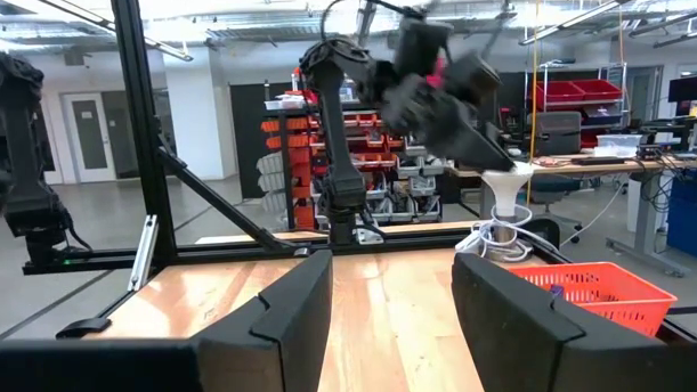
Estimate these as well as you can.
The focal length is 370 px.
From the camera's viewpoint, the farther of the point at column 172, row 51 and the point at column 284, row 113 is the point at column 172, row 51.
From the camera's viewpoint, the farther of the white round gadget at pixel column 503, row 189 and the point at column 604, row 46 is the point at column 604, row 46.
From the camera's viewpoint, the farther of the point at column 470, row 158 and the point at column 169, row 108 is the point at column 169, row 108.
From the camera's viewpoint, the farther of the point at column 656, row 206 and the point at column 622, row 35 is the point at column 622, row 35.
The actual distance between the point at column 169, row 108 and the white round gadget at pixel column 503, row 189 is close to 553 centimetres.
